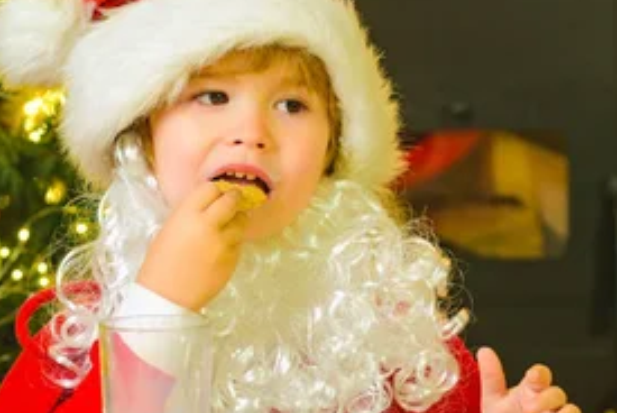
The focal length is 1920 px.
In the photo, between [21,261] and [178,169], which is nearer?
[178,169]

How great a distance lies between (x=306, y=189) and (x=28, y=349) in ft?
0.89

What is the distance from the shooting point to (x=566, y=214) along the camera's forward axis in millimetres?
3054

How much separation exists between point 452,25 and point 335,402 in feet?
4.92

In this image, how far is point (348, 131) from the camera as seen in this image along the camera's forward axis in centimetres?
160

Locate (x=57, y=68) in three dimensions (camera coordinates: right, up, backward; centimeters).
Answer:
(-22, 12, -165)

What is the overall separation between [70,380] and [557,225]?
5.57 ft

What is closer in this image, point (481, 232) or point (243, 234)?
point (243, 234)

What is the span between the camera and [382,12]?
2.97 m

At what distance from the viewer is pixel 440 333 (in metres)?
1.62

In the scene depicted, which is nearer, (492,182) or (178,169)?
(178,169)

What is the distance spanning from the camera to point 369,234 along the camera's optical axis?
1.64m

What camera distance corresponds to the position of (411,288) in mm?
1659

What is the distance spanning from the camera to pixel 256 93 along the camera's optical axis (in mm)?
1513

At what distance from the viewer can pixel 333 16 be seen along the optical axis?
1.58m

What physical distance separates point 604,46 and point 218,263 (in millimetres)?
1748

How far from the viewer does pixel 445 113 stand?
300 centimetres

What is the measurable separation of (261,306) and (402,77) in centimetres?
146

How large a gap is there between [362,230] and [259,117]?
7.8 inches

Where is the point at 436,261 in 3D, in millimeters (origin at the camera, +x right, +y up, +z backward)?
(112, -48, -1688)

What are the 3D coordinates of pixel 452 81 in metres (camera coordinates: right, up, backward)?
(0.22, 0.19, -2.99)
